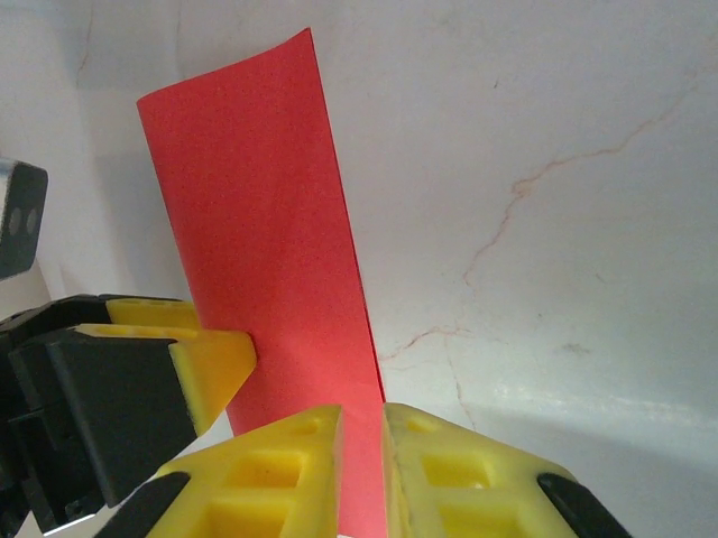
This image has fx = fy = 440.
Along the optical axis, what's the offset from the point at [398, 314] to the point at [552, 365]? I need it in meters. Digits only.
-0.033
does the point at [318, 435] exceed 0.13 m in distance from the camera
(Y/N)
N
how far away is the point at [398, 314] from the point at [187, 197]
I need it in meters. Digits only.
0.122
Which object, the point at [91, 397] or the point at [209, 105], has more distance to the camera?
point at [209, 105]
